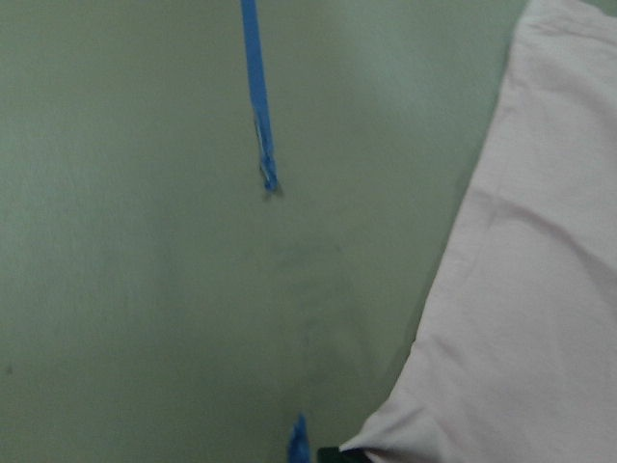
Input: What's the distance to point (427, 117) from the camera position? (in cm) Tell me briefly.
Output: Depth: 24.3 cm.
Input: Tell me if point (399, 299) is beyond 40 cm from the camera. True or false?
Output: false
Input: Tell me: point (508, 399) or point (314, 78), which is nearer the camera? Answer in a sentence.
Output: The nearer one is point (508, 399).
Input: Point (381, 116) — depth? (in cm) Tell me briefly.
Output: About 24.8 cm from the camera.
Input: Please compute the straight-line distance between point (505, 198) and point (399, 299). (in cm) Tell me briefly.
Output: Somewhere around 7.2 cm.
Input: Would you say point (505, 198) lies more than 10 cm from where the camera is? True or false?
Output: true
Input: Tell me how far it is between point (394, 113) and point (508, 399). (in cm) Tell me briefly.
Output: About 15.3 cm, straight-line.
Input: distance from camera to point (394, 113)? (in cm) Tell me briefly.
Output: About 24.7 cm.
